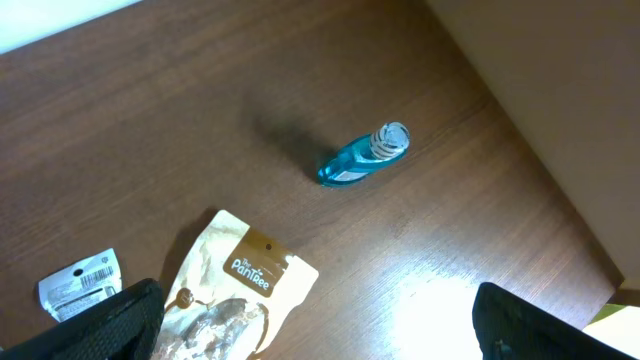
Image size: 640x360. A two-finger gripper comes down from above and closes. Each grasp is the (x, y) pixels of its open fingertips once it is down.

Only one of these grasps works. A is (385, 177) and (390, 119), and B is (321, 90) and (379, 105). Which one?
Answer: A

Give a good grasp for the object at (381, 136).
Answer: [[377, 118], [382, 175]]

